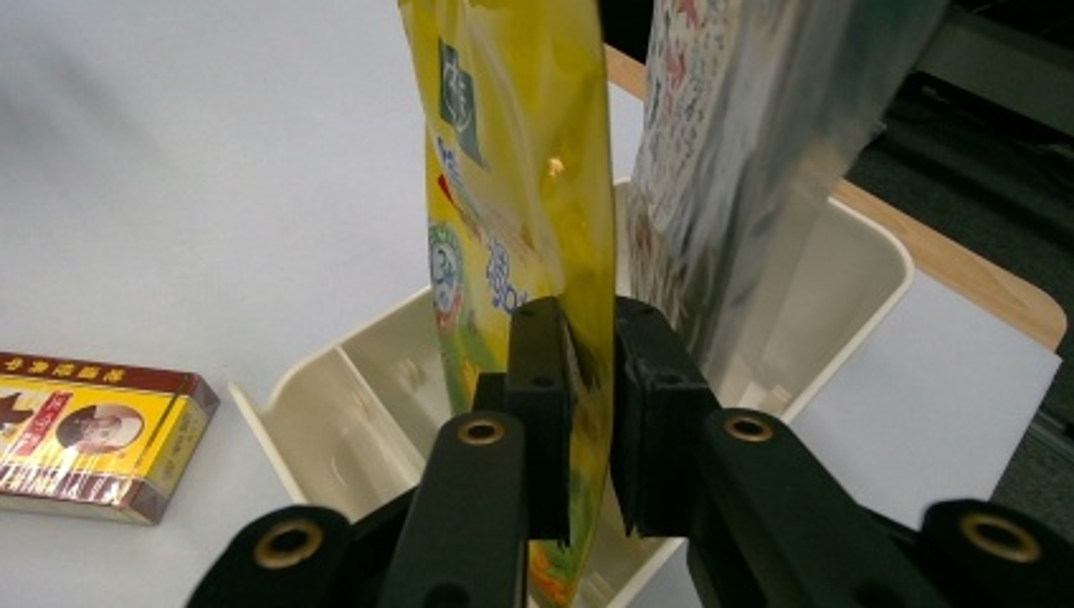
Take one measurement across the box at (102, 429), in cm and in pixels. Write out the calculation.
True size: about 6.3 cm
Opposite edges: (93, 518), (110, 364)
Size in pixels = sqrt((110 - 93)^2 + (518 - 364)^2) = 155 px
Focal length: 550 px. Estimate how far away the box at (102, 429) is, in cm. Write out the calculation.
Depth = focal length * true size / size in pixels = 550 * 6.3 / 155 = 22.4 cm
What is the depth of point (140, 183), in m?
0.335
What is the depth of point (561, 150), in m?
0.077
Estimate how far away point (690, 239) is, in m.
0.149
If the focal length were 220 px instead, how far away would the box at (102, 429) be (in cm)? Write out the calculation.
Depth = focal length * true size / size in pixels = 220 * 6.3 / 155 = 8.9 cm
